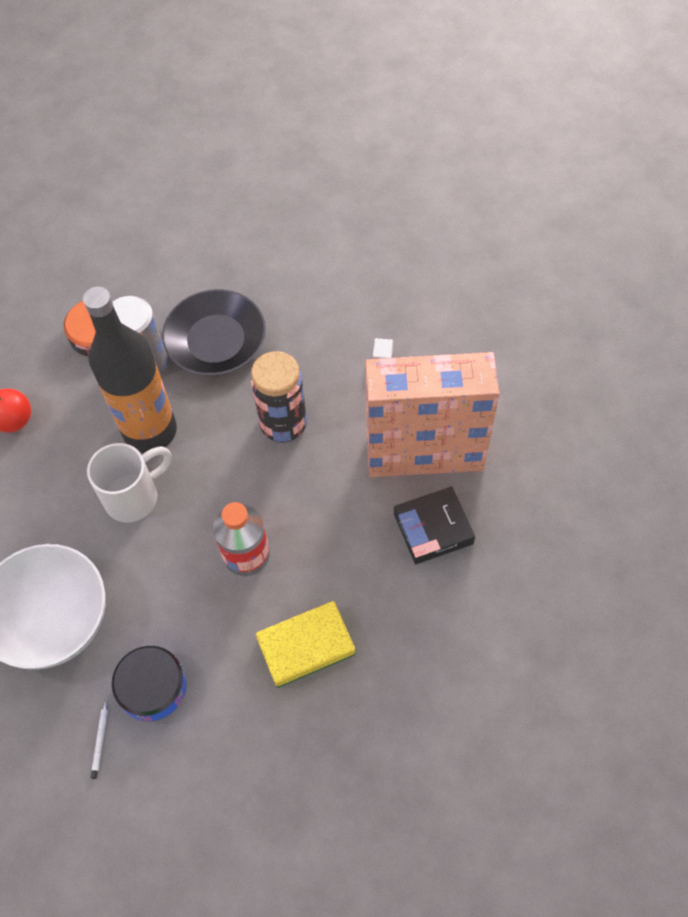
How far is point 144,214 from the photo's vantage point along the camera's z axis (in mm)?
1585

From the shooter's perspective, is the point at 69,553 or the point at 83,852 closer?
the point at 83,852

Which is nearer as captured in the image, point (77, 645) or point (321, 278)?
point (77, 645)

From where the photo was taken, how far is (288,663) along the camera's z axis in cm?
121.8

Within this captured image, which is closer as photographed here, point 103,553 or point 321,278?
point 103,553

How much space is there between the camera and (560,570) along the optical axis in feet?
4.233

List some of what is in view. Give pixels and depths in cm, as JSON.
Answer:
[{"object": "mug", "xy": [120, 475], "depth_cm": 136.1}, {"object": "bottle", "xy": [128, 377], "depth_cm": 122.2}]

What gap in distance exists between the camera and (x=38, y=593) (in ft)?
4.230

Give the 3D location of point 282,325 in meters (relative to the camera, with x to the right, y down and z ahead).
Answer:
(-0.089, -0.194, 1.479)

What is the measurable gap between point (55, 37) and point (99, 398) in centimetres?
75.8

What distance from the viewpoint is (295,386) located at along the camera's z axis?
128.5 centimetres

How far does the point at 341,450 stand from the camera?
1.380m

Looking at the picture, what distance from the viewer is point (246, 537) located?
3.996 ft

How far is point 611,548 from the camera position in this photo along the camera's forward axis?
1.303 meters

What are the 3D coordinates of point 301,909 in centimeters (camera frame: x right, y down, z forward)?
(-4.7, 49.5, 111.5)

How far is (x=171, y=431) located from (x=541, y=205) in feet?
2.209

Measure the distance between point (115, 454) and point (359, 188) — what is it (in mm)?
599

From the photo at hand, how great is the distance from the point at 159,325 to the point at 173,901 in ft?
2.554
